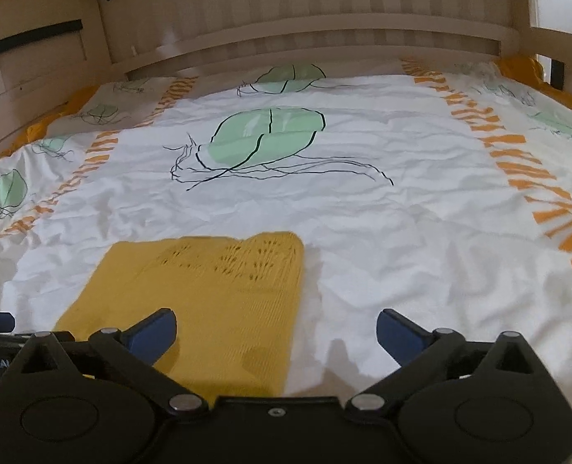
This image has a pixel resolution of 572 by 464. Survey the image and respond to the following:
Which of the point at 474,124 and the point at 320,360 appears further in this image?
the point at 474,124

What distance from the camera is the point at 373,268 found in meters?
0.239

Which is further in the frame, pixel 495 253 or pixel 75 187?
pixel 75 187

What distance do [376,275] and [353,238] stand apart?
0.050 meters

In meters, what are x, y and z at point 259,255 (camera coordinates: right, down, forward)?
(-0.020, 0.018, 0.230)

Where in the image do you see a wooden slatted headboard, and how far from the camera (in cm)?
(316, 19), 96.3 cm

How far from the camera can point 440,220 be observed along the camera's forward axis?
0.903ft

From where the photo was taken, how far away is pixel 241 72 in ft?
3.270

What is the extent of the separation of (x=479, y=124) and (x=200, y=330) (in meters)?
0.528

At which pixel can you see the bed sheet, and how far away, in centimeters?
(399, 239), 26.5 centimeters

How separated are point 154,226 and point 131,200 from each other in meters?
0.110

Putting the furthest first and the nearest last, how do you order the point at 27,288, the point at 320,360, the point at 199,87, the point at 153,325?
the point at 199,87 → the point at 27,288 → the point at 320,360 → the point at 153,325

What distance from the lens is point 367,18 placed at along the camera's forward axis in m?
0.925

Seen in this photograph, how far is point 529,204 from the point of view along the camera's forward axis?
254 mm

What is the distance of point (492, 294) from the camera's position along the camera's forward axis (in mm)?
189

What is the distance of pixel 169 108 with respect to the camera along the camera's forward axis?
878 millimetres

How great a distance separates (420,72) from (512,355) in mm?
941

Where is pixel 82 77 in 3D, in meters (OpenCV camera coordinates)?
(-0.888, -0.693, 1.016)

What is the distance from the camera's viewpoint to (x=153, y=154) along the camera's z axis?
1.913ft
